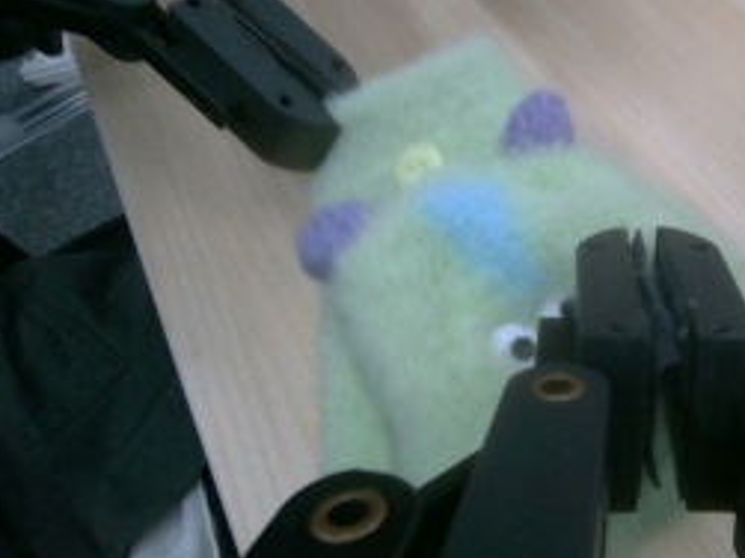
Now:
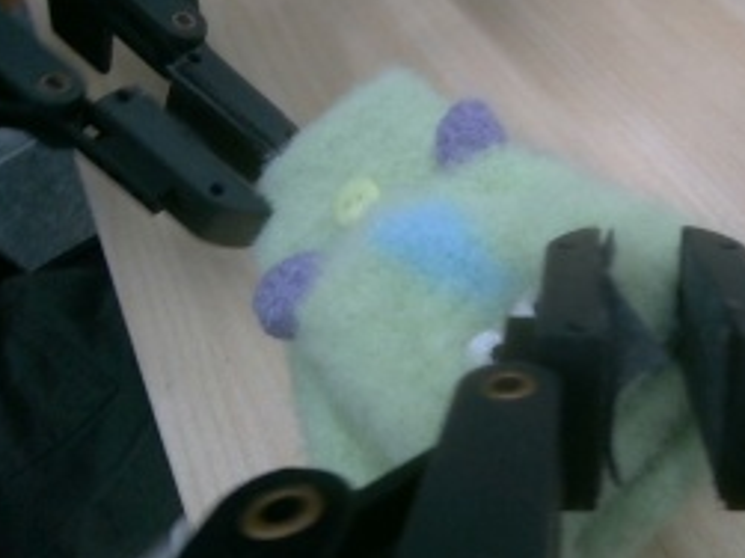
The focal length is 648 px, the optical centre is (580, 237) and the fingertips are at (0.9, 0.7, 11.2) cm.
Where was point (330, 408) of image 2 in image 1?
[350, 359]
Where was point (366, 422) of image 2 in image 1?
[381, 383]
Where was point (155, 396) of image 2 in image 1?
[181, 364]
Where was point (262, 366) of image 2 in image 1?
[285, 333]
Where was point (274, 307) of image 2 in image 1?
[316, 249]
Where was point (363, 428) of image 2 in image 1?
[377, 387]
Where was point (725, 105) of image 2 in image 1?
[732, 92]
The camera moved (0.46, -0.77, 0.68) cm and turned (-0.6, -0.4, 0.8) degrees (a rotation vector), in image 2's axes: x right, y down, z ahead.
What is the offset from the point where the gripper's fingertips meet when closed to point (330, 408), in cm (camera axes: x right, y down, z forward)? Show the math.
In image 1: (350, 359)
Lens distortion: small
Without the rotation = (350, 359) rotated by (0.6, 0.4, -0.8) degrees = (357, 355)
Shift in y = 355 - 408 = -53 px
Pixels from centre = 355 - 237 = 118 px
Depth = (focal length * move down - pixels from centre * move ahead) / shift = (648 * (-0.77) - 118 * 0.68) / (-53) = (-498.96 - 80.24) / (-53) = -579.2 / (-53) = 10.9 cm
Right of the camera = (x - centre x) * depth / focal length = (330 - 580) * 10.9 / 648 = -4.2 cm
Down from the camera = (y - centre y) * depth / focal length = (408 - 237) * 10.9 / 648 = 2.9 cm
Offset = (right, down, depth) - fingertips = (-4.2, 2.9, 10.9) - (0.9, 0.7, 11.2) = (-5.1, 2.2, -0.3) cm
Between the fingers? no
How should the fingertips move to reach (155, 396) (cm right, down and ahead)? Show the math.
In image 1: (181, 364)
Lens distortion: small
Without the rotation = (181, 364) rotated by (0.6, 0.4, -0.8) degrees = (190, 362)
Shift in x = 190 - 155 = 35 px
Pixels from centre = 190 - 580 = -390 px
Depth = (focal length * move right - pixels from centre * move ahead) / shift = (648 * 0.46 - (-390) * 0.68) / 35 = (298.08 - (-265.2)) / 35 = 563.28 / 35 = 16.1 cm
Right of the camera = (x - centre x) * depth / focal length = (155 - 580) * 16.1 / 648 = -10.6 cm
Down from the camera = (y - centre y) * depth / focal length = (396 - 237) * 16.1 / 648 = 4.0 cm
Offset = (right, down, depth) - fingertips = (-10.6, 4.0, 16.1) - (0.9, 0.7, 11.2) = (-11.5, 3.3, 4.9) cm
Between the fingers? no
